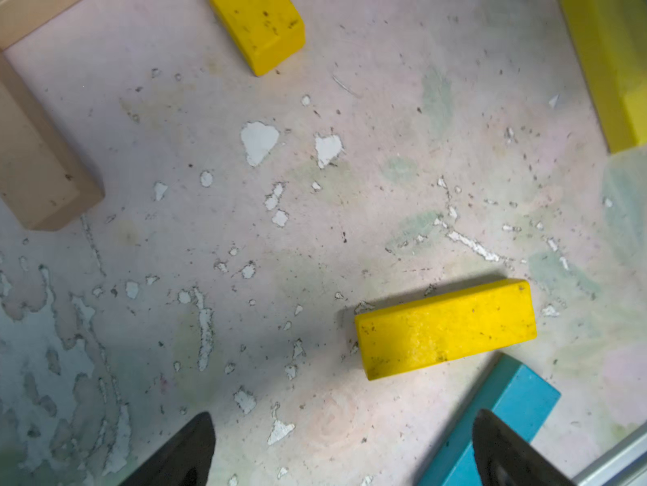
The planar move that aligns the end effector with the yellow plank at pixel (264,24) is 3 cm to the left and 12 cm up.
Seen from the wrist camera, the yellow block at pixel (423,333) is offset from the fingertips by 4 cm to the right.
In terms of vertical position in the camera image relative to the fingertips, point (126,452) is further down.
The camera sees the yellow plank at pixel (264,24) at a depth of 12 cm.
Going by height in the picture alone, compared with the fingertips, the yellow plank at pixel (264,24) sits higher.
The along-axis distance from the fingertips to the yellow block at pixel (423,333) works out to 4 cm.
